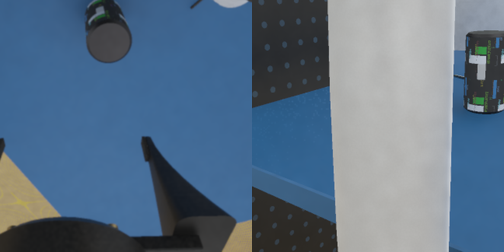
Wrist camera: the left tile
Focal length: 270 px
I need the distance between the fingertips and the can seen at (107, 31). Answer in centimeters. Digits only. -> 25.5
